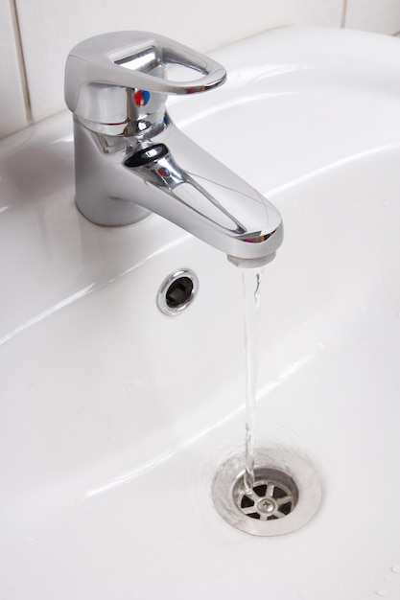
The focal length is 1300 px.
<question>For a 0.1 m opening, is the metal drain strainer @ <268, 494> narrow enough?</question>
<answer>Yes</answer>
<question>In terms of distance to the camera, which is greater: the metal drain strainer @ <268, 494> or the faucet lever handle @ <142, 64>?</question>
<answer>The metal drain strainer</answer>
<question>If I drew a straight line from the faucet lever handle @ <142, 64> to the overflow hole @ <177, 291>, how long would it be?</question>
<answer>Roughly 0.160 m</answer>
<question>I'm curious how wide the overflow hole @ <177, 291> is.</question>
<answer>Roughly 0.030 m</answer>
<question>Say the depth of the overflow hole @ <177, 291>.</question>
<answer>Roughly 0.796 m</answer>
